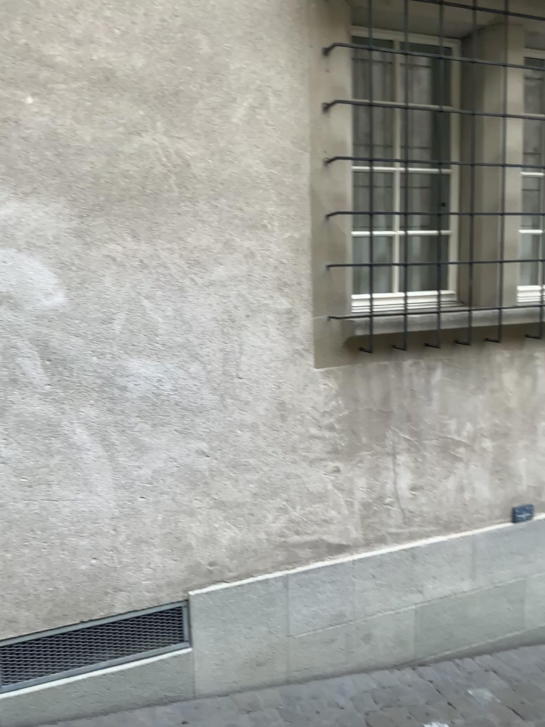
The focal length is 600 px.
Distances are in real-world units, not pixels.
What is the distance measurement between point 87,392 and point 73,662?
3.18 ft

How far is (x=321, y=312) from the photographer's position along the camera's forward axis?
7.59 ft

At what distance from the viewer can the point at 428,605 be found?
2666 mm

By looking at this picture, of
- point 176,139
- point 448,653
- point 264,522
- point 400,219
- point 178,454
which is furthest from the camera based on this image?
point 448,653

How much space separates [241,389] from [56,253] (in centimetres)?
79

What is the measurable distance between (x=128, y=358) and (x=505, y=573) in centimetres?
192

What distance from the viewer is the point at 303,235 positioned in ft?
7.34

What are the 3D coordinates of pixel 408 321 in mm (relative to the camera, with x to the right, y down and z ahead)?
(544, -137, 2387)

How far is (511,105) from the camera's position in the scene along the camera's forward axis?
2.48 meters

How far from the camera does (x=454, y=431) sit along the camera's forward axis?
8.54 ft

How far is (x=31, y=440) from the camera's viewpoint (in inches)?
78.1

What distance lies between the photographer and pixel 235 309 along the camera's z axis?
2.18 metres

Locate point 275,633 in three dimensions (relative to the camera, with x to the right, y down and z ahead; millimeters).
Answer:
(16, 1100, 2391)

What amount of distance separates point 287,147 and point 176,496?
4.35 feet

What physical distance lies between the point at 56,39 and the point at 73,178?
42cm

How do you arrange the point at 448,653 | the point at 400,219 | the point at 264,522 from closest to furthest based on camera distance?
the point at 264,522
the point at 400,219
the point at 448,653

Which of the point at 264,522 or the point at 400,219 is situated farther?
the point at 400,219

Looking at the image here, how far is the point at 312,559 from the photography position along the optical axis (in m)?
2.45

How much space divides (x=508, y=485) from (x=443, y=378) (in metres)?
0.59

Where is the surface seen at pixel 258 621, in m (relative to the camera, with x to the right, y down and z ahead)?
(-0.05, 1.05, 2.37)

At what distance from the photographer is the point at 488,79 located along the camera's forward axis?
8.17 ft

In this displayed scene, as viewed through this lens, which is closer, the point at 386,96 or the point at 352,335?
the point at 352,335

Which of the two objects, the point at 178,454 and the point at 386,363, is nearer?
the point at 178,454
